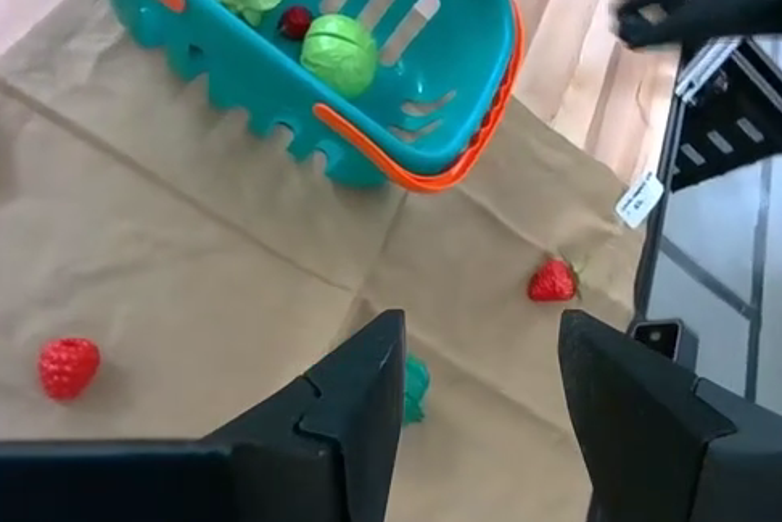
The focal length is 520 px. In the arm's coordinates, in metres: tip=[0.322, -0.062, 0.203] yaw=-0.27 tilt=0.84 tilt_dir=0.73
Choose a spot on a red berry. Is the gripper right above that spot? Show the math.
Red berry: pixel (71, 355)
Where the gripper would land: (263, 389)
Error right in the picture ≈ -0.088 m
Error up in the picture ≈ 0.012 m
Picture right, in the arm's axes = (cos(yaw), sin(yaw)) = (cos(-0.27), sin(-0.27)) = (0.964, -0.267)
Picture up, in the arm's axes = (-sin(yaw), cos(yaw)) = (0.267, 0.964)
Move = error right × picture right + error up × picture up = -0.088 × (0.964, -0.267) + 0.012 × (0.267, 0.964) = (-0.082, 0.035) m
Goal = tip + move = (0.322, -0.062) + (-0.082, 0.035) = (0.240, -0.027) m
Length of the move = √((-0.082)² + 0.035²) = 0.089 m
Lined up (within 0.02 m)? 0.089 ≥ 0.02, so no
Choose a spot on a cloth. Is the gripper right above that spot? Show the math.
Cloth: pixel (145, 236)
Where the gripper would land: (263, 389)
Error right in the picture ≈ -0.069 m
Error up in the picture ≈ 0.075 m
Picture right, in the arm's axes = (cos(yaw), sin(yaw)) = (cos(-0.27), sin(-0.27)) = (0.964, -0.267)
Picture up, in the arm's axes = (-sin(yaw), cos(yaw)) = (0.267, 0.964)
Move = error right × picture right + error up × picture up = -0.069 × (0.964, -0.267) + 0.075 × (0.267, 0.964) = (-0.046, 0.091) m
Goal = tip + move = (0.322, -0.062) + (-0.046, 0.091) = (0.276, 0.029) m
Length of the move = √((-0.046)² + 0.091²) = 0.102 m
Lined up (within 0.02 m)? 0.102 ≥ 0.02, so no
